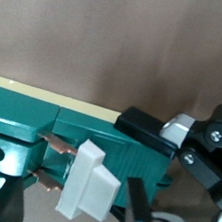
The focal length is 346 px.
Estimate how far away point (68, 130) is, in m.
0.184
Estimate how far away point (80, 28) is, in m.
0.200
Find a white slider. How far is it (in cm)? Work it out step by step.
Pixel: (86, 182)
Endpoints: (68, 175), (115, 193)
Span in the image = sqrt((115 - 68)**2 + (193 - 175)**2) = 50 px
Physical span ~ 2.4 cm
Depth = focal length * physical span / span in the image = 346 * 2.4 / 50 = 16.6 cm
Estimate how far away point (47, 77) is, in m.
0.209
